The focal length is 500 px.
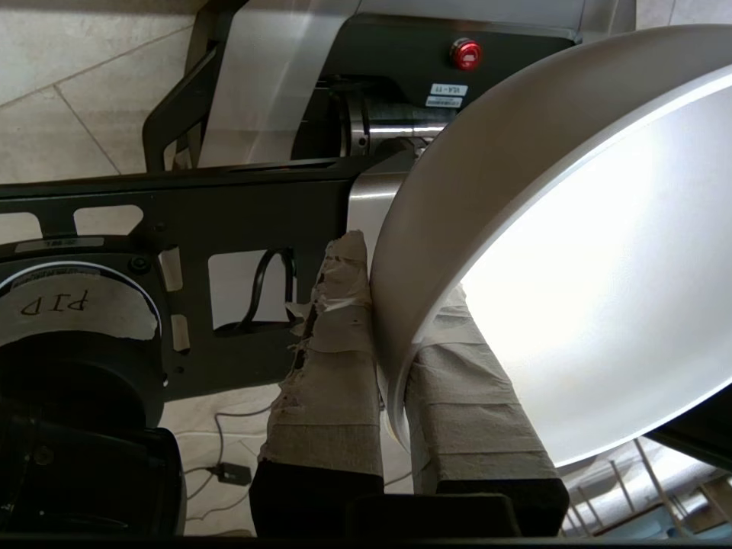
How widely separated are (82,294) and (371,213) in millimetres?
164

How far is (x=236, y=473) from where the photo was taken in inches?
53.17

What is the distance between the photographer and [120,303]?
0.232m

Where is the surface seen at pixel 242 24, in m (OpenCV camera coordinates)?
(-0.100, -0.203, 0.396)

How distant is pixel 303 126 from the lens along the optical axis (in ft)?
1.621

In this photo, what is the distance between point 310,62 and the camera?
0.424 meters

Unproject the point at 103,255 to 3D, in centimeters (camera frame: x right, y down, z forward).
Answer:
(-13.4, -1.0, 24.6)

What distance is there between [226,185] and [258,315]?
3.77 inches

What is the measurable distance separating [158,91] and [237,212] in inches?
17.36

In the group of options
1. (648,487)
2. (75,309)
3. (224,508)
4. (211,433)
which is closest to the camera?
(75,309)

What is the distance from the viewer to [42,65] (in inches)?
21.93

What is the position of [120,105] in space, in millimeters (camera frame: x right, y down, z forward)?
(-316, -217, 620)

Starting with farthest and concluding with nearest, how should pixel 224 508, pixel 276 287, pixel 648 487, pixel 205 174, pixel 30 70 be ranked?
pixel 648 487, pixel 224 508, pixel 30 70, pixel 276 287, pixel 205 174

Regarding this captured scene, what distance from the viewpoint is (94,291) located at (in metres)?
0.227

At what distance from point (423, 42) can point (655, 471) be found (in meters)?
2.870

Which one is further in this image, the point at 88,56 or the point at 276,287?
the point at 88,56

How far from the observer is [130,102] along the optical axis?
0.620 meters

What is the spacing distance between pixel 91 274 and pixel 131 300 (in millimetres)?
25

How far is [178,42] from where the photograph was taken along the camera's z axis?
1.949 feet

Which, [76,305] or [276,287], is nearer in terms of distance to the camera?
[76,305]

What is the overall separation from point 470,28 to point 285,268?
0.977 feet

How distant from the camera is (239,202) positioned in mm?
281

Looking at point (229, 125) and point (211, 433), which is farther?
point (211, 433)
